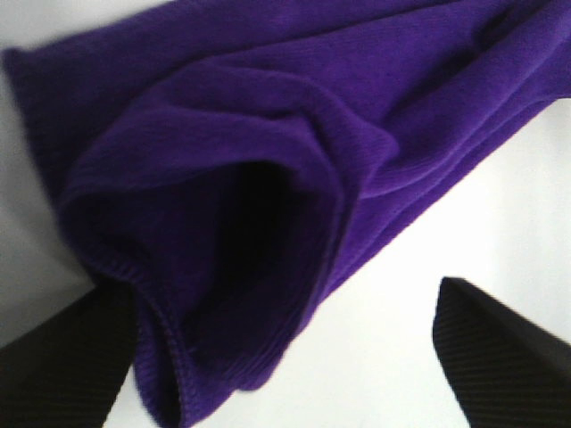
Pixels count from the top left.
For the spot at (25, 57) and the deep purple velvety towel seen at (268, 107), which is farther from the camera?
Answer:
the deep purple velvety towel seen at (268, 107)
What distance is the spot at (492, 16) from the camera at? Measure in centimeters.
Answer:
20.9cm
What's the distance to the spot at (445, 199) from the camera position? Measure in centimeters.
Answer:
21.9cm
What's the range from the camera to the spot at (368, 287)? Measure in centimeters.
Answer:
18.9cm
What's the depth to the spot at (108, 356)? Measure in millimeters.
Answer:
105mm
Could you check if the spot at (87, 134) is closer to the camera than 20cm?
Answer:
yes
